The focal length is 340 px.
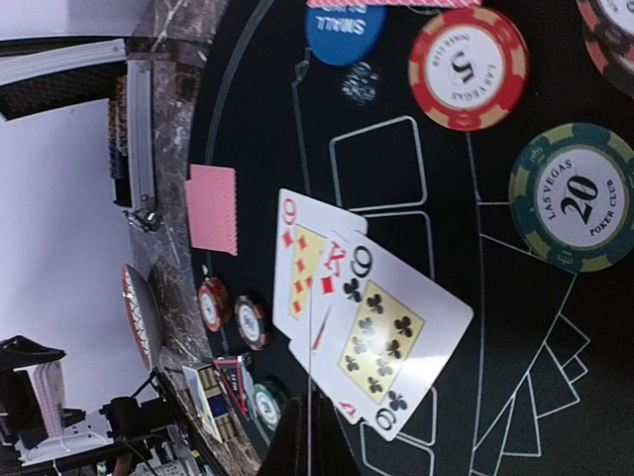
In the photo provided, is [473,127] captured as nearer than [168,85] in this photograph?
Yes

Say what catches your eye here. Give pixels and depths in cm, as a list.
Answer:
- face-up cards (371, 317): 14.6 cm
- blue disc (346, 30): 12.5 cm

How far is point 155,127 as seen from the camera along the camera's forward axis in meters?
0.394

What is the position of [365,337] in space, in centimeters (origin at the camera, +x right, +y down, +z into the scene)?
(2.6, 4.6, 15.0)

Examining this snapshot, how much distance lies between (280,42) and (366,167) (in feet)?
0.306

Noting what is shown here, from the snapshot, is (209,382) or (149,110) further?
(149,110)

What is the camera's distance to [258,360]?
24.3cm

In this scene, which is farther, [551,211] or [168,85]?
[168,85]

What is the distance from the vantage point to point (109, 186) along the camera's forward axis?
2.147ft

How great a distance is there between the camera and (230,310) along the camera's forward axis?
0.263 metres

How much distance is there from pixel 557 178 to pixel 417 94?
0.170ft

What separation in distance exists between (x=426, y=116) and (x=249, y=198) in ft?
0.438

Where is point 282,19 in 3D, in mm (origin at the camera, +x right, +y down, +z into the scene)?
(-14, -122, 162)

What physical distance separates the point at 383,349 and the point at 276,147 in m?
0.119

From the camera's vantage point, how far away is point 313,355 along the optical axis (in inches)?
7.25

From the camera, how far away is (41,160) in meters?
0.548

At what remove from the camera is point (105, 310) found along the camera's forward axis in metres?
0.680

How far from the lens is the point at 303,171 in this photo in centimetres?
16.7
